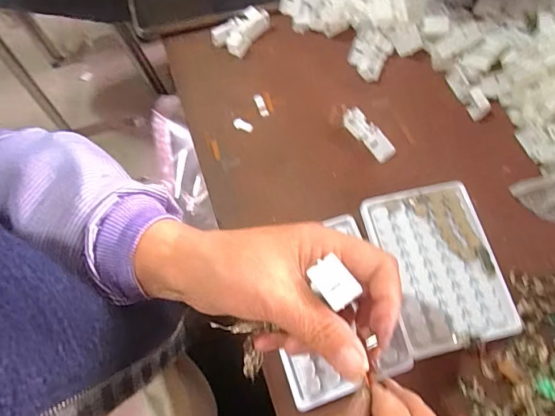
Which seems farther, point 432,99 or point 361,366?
point 432,99

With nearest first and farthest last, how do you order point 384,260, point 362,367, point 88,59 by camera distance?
point 362,367, point 384,260, point 88,59

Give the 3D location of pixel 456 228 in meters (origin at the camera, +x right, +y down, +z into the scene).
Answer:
(0.153, 0.018, 0.349)

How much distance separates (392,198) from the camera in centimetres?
35.8

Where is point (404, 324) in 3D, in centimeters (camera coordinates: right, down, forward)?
(9.9, 9.1, 32.0)

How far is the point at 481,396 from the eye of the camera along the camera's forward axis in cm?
29.8

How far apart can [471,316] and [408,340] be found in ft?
0.184

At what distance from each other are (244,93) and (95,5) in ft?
1.748

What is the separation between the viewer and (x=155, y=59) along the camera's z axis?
1.360m

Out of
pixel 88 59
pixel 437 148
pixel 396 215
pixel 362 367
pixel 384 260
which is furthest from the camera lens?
pixel 88 59

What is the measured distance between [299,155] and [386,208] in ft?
0.322

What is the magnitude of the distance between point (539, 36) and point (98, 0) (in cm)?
71.4

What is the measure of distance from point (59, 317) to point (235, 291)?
9.4 cm

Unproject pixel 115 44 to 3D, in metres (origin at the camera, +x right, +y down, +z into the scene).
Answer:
(-0.510, -0.517, 1.375)

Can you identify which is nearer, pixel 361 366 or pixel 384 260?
pixel 361 366

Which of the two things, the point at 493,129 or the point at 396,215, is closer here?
the point at 396,215

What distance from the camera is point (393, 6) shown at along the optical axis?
0.423 meters

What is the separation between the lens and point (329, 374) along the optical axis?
1.042 ft

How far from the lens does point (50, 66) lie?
1376 mm

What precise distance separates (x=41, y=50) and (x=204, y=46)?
45.36 inches

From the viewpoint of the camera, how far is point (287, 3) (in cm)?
44.7

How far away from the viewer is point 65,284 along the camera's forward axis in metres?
0.241

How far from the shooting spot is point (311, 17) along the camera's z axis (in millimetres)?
444
